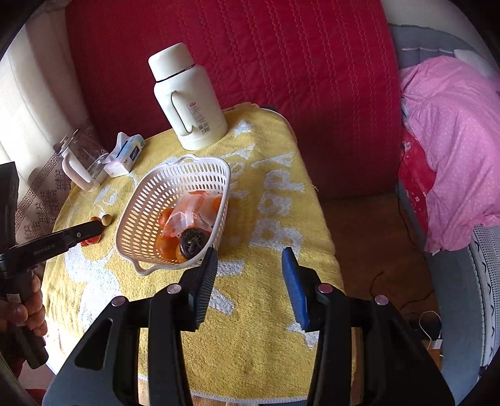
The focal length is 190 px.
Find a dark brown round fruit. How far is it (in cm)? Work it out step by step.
Location: (193, 239)
Endpoints: (182, 254), (201, 228)
Size in the image = √((201 - 182)² + (254 - 228)²) = 32 px
Actual size ≈ 3.8 cm
Depth = focal length · actual size / size in the image = 190 · 3.8 / 32 = 22.6 cm
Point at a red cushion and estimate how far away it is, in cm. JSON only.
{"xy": [320, 61], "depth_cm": 62.4}
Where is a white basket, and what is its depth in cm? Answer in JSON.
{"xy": [162, 188], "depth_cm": 30.7}
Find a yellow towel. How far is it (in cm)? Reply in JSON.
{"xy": [250, 350], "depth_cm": 16.9}
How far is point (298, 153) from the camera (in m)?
0.35
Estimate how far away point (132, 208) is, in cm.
26.1
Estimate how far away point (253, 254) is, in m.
0.24
